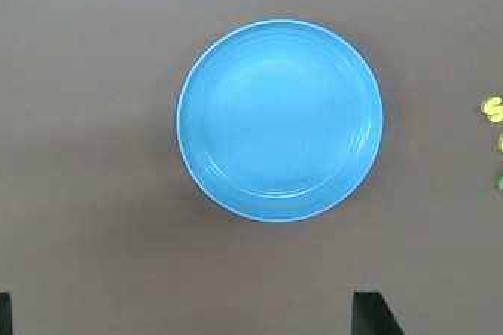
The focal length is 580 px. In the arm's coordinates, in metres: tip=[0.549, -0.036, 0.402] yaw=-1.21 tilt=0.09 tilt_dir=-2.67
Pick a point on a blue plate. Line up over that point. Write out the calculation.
Blue plate: at (280, 116)
Spot straight below the gripper: (205, 79)
Gap right in the picture ≈ 0.073 m
Gap up in the picture ≈ -0.039 m
Picture right, in the arm's axes = (cos(yaw), sin(yaw)) = (cos(-1.21), sin(-1.21)) = (0.353, -0.936)
Picture up, in the arm's axes = (-sin(yaw), cos(yaw)) = (0.936, 0.353)
Move = gap right × picture right + gap up × picture up = 0.073 × (0.353, -0.936) + (-0.039) × (0.936, 0.353) = (-0.011, -0.082) m
Goal = tip + move = (0.549, -0.036) + (-0.011, -0.082) = (0.538, -0.118) m
Distance to move = √((-0.011)² + (-0.082)²) = 0.083 m
Already lined up (within 0.02 m)? 0.083 ≥ 0.02, so no
